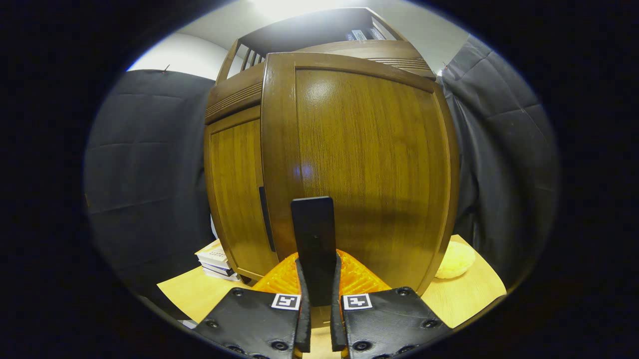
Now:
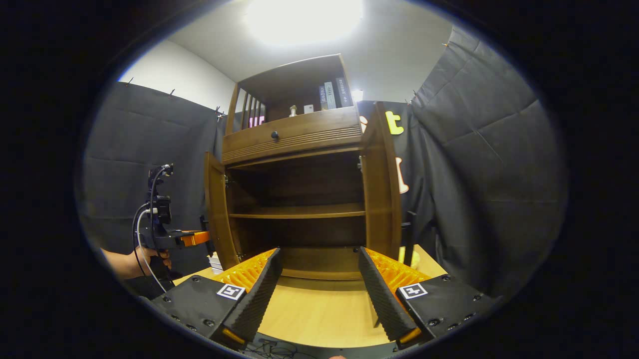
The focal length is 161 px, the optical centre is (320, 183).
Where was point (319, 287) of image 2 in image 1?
hidden
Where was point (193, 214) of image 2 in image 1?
[187, 197]
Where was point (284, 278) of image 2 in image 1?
hidden
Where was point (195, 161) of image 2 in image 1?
[189, 135]
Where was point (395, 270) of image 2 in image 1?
on the gripper
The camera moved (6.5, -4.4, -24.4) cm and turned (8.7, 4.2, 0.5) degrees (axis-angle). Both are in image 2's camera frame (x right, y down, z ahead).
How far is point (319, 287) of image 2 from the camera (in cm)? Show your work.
Same point in image 1: hidden, so can't triangulate
Estimated depth ≈ 53.4 cm
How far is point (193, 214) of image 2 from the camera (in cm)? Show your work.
Same point in image 1: (187, 197)
Lens distortion: too large to triangulate
Estimated depth ≈ 88.6 cm
